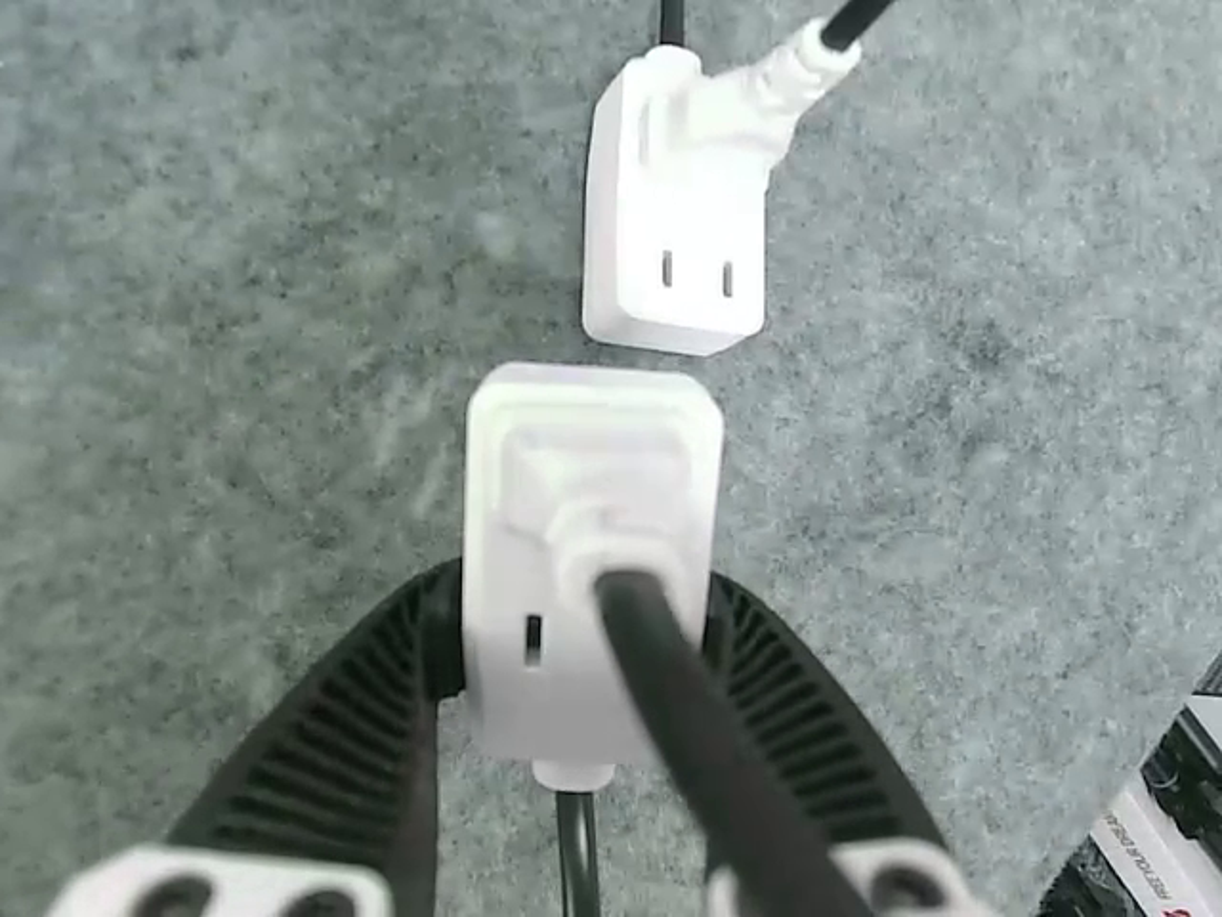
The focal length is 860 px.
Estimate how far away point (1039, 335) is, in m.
0.198
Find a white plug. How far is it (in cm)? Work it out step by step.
Pixel: (690, 144)
Edge pixels: (592, 137), (764, 200)
Apparent size = sqrt((764 - 592)**2 + (200 - 137)**2) = 183 px
Actual size ~ 3.4 cm
Depth = focal length * actual size / apparent size = 860 * 3.4 / 183 = 16.0 cm
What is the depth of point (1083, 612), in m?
0.195
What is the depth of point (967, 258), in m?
0.194
